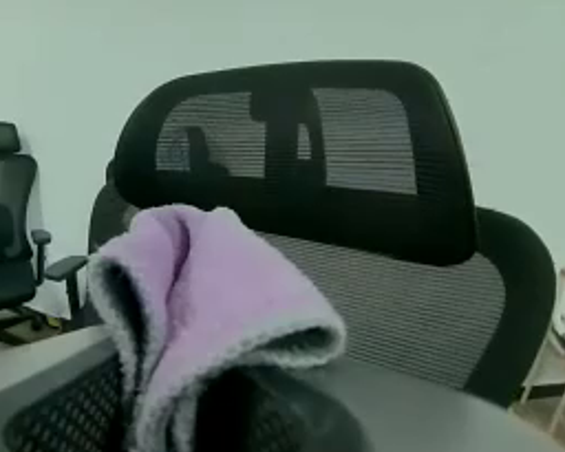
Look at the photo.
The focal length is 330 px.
Question: In terms of distance to the camera, which is greater: the cloth at (x=195, y=334) or the point at (x=363, y=42)?
A: the point at (x=363, y=42) B: the cloth at (x=195, y=334)
Answer: A: the point at (x=363, y=42)

Question: Judge whether the headrest at (x=305, y=144) lies more than 200 mm away from the camera.
A: No B: Yes
Answer: B: Yes

Question: I'd like the distance from the camera to the point at (x=144, y=181).
A: 171 mm B: 361 mm
Answer: B: 361 mm

Question: What is the depth separation between the point at (x=263, y=294) and the point at (x=109, y=146), the farther of the two?
A: 1269 mm B: 1816 mm
Answer: A: 1269 mm

Question: Depth estimate for the point at (x=34, y=177), please.
A: 311 mm B: 2947 mm C: 1392 mm D: 658 mm
Answer: C: 1392 mm

Question: At what distance from the camera does the point at (x=250, y=78) appear?
A: 241 mm B: 170 mm C: 342 mm
Answer: C: 342 mm

Question: What's the z-distance of the point at (x=67, y=195) from the camera?
A: 822 mm B: 285 mm C: 484 mm D: 1398 mm
Answer: D: 1398 mm

